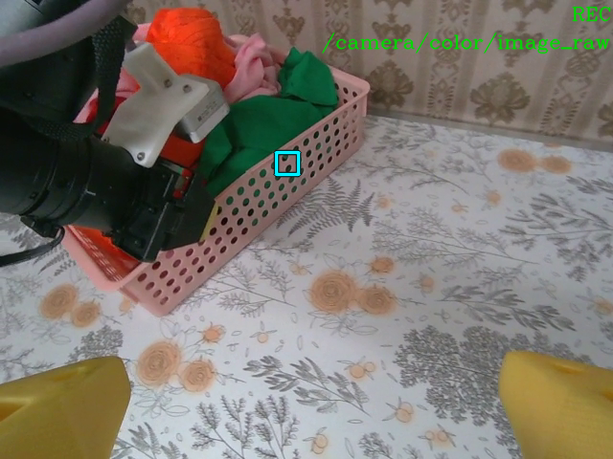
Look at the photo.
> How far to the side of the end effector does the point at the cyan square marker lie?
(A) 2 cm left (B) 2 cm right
A
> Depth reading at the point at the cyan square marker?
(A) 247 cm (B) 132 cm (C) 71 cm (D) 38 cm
D
